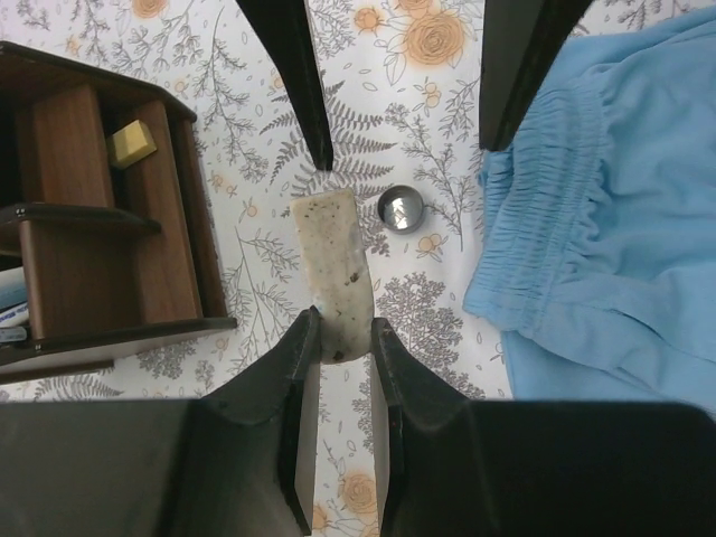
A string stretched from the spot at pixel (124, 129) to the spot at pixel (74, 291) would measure 13 centimetres.
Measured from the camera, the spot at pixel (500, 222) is 26 centimetres away.
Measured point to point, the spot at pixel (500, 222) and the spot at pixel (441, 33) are 16 centimetres apart.
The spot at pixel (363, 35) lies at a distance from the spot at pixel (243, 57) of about 10 centimetres.
